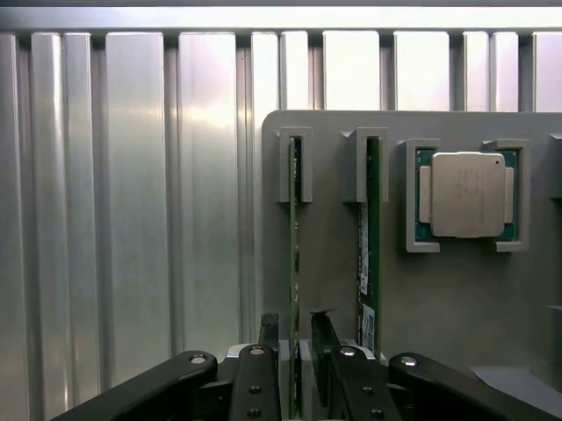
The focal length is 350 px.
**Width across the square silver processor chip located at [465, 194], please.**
approximately 3.9 cm

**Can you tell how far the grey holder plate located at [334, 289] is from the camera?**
approximately 18.6 cm

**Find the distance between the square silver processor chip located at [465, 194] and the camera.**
approximately 17.3 cm

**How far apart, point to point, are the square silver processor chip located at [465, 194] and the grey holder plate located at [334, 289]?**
approximately 8.3 cm

